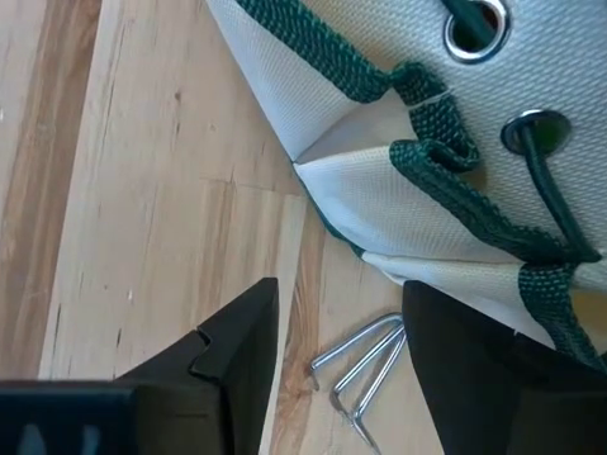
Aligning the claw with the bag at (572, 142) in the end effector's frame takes 39 mm right and 45 mm up.
